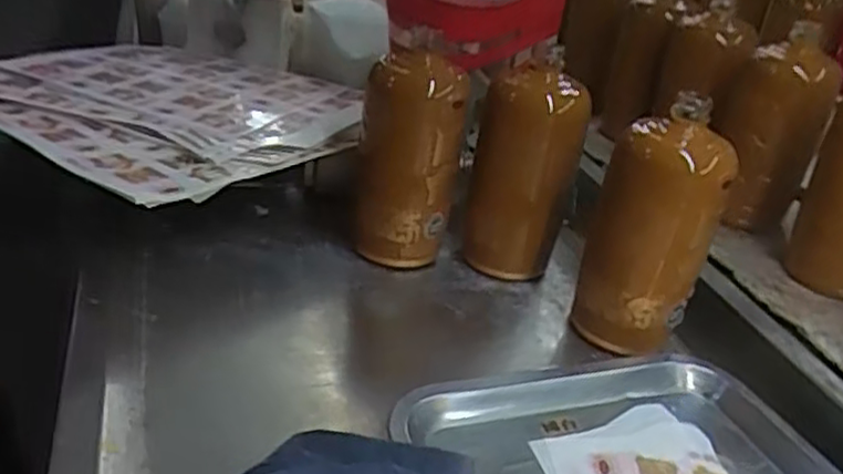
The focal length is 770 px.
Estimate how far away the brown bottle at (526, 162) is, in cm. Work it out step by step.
Edge pixels: (557, 45), (497, 279)
True span ≈ 20.2 cm
Apparent span = √((557 − 497)² + (279 − 45)²) = 242 px
Depth = focal length × true span ÷ apparent span = 770 × 20.2 ÷ 242 = 64.3 cm
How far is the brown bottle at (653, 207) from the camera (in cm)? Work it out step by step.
Edge pixels: (698, 92), (604, 349)
True span ≈ 20.0 cm
Apparent span = √((698 − 604)² + (349 − 92)²) = 274 px
Depth = focal length × true span ÷ apparent span = 770 × 20.0 ÷ 274 = 56.2 cm
